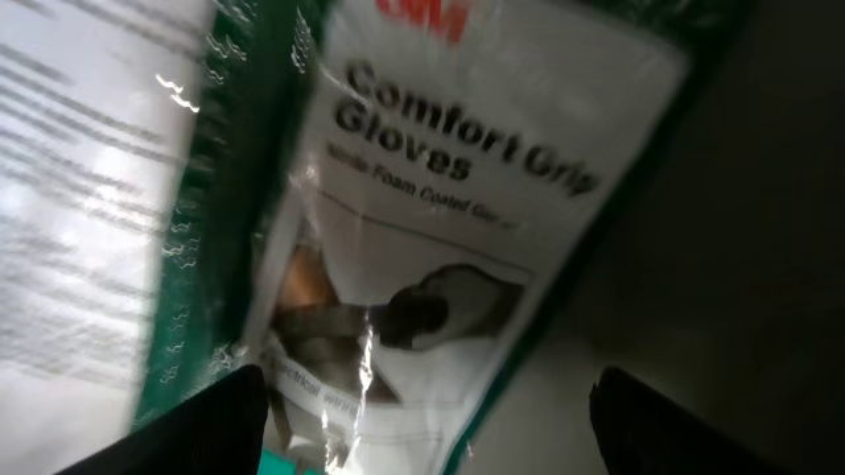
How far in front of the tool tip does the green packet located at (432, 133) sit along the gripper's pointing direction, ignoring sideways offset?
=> Along where the gripper points, the separation between its tips and the green packet located at (432, 133) is 1.6 centimeters.
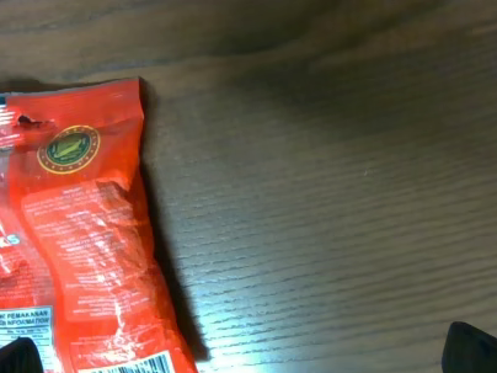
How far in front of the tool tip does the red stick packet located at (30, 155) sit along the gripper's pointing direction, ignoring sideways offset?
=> Along where the gripper points, the separation between its tips and the red stick packet located at (30, 155) is 10.5 centimeters.
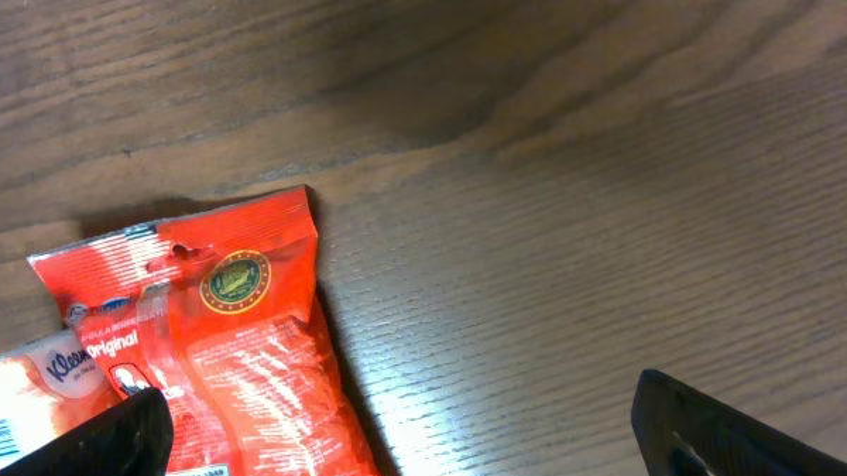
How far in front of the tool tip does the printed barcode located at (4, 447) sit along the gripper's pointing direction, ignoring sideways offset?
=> Along where the gripper points, the separation between its tips and the printed barcode located at (4, 447) is 4.5 centimeters.
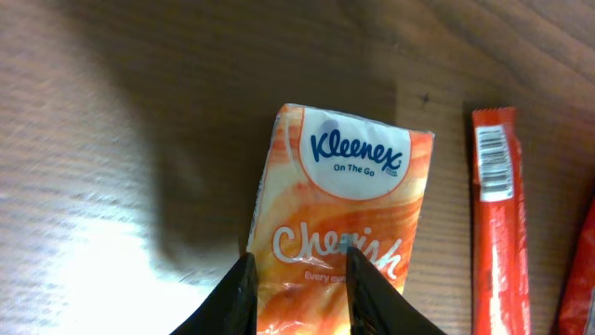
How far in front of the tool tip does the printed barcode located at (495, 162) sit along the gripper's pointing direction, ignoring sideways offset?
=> Along where the gripper points, the separation between its tips and the printed barcode located at (495, 162) is 4.8 centimeters.
